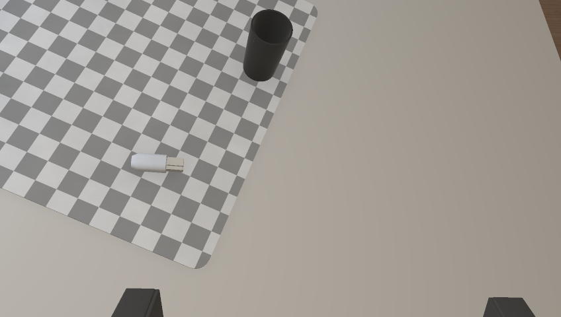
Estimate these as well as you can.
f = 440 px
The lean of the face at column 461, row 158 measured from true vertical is 90 degrees.
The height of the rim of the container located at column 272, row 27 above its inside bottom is 7 cm.
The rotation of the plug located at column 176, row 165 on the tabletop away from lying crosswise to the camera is 0 degrees.
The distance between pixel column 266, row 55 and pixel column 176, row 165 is 13 cm.
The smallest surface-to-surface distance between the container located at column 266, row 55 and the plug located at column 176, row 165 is 11 cm.
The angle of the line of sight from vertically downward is 24 degrees.
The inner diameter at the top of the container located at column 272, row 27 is 4 cm.
